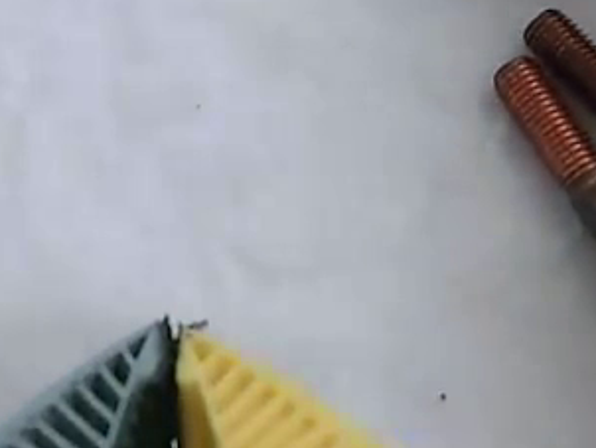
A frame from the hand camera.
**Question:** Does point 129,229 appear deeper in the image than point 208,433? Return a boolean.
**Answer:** True

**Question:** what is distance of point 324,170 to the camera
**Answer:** Roughly 17.4 cm

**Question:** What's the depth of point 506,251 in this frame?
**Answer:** Roughly 17.0 cm

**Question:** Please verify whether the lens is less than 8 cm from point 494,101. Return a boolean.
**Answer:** False

